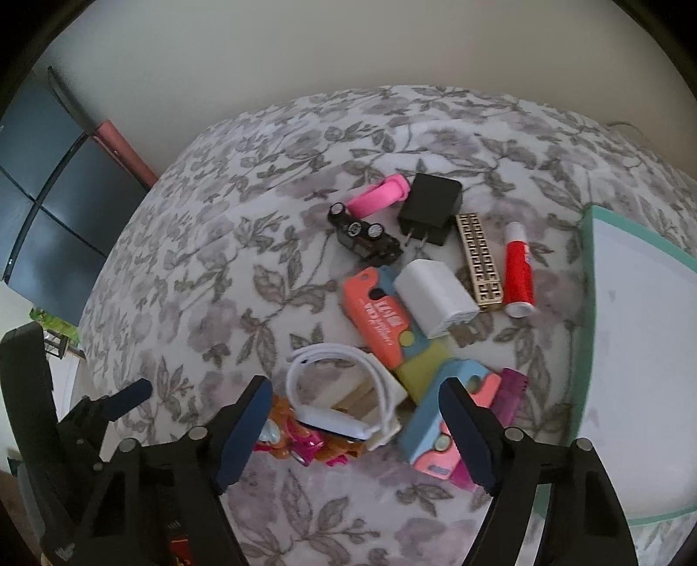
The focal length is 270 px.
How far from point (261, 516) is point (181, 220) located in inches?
16.66

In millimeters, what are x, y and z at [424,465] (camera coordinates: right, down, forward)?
(39, 86, 124)

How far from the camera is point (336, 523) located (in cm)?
14.2

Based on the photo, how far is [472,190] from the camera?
0.21 meters

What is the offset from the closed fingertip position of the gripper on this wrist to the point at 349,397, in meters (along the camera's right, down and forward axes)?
(-0.003, 0.019, 0.028)

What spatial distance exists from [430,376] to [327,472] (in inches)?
3.82

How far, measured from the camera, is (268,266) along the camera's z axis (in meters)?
0.25

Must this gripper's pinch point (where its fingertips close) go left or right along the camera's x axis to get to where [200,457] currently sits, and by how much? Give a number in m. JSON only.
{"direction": "left", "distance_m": 0.050}

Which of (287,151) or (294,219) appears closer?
(294,219)

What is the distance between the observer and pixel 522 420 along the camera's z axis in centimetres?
13.7

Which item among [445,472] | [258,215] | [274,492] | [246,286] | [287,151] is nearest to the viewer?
[445,472]

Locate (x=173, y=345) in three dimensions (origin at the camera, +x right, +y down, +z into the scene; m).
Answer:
(-0.203, 0.043, 0.251)

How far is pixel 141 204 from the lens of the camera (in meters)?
0.51

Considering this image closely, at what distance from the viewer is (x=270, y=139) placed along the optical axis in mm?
375

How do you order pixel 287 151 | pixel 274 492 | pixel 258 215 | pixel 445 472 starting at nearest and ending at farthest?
1. pixel 445 472
2. pixel 274 492
3. pixel 258 215
4. pixel 287 151

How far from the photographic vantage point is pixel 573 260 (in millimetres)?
162

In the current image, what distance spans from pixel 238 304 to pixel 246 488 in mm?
167

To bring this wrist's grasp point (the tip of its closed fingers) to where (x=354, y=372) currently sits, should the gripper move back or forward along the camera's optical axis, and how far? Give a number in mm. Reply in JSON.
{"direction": "forward", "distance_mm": 56}

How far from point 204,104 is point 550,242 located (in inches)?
35.28

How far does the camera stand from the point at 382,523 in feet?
0.44

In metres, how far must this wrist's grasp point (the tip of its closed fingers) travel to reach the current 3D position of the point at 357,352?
0.01

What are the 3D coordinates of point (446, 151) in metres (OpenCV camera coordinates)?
(0.101, -0.169, 0.243)

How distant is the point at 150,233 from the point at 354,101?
0.44 m

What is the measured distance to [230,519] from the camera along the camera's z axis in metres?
0.16

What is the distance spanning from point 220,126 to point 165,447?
30.37 inches

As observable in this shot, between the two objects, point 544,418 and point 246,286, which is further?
point 246,286
